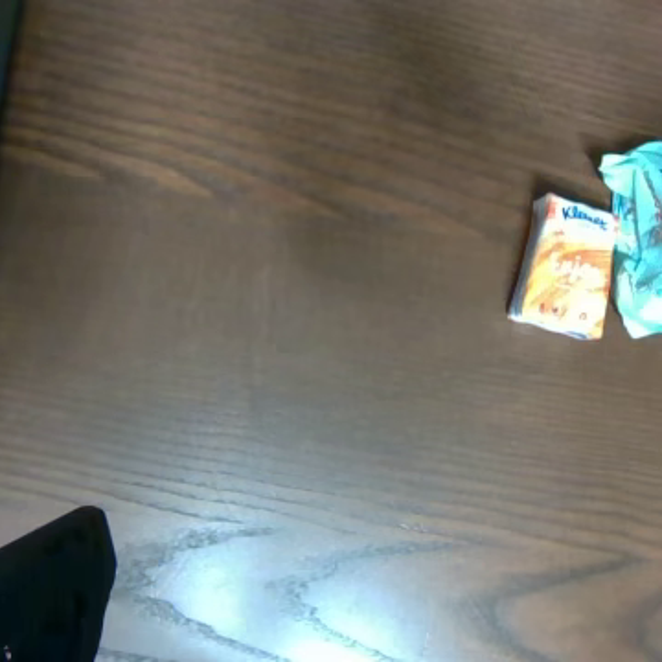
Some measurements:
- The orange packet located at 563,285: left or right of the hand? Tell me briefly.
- Right!
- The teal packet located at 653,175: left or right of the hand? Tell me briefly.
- Right!
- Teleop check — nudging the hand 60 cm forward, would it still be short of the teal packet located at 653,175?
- no
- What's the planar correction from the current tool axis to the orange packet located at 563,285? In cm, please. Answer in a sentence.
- Shift 9.2 cm right and 5.1 cm down.
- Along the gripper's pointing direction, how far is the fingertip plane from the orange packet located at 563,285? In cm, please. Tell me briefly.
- 24.0 cm forward.
